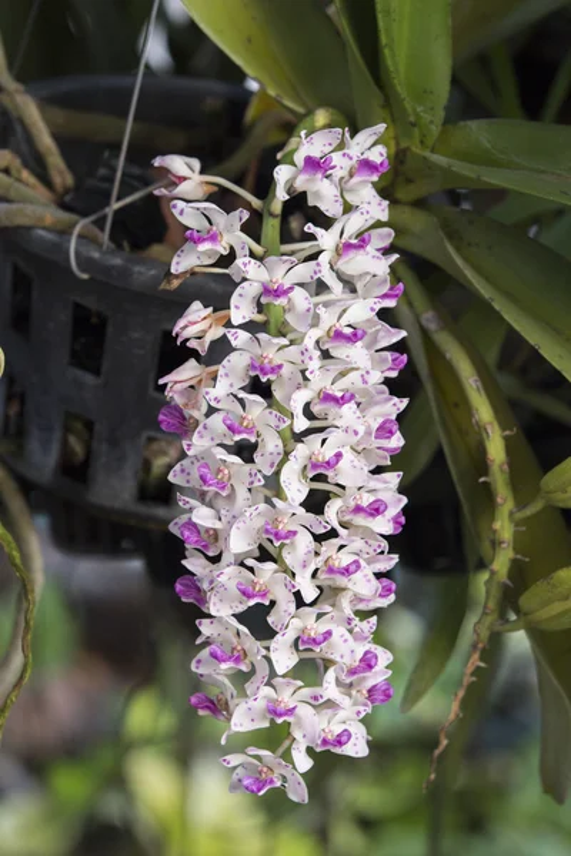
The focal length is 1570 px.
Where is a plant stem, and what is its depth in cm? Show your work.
Pixel: (494, 477)
Endpoints: (400, 263), (434, 776)
Size in pixels = √((434 − 400)² + (776 − 263)²) = 514 px
Physical size ≈ 19.0 cm
Distance = focal length × physical size / size in pixels = 1570 × 19.0 / 514 = 58.0 cm
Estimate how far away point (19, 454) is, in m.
0.689
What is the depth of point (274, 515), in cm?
50.9
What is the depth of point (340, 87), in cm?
64.5
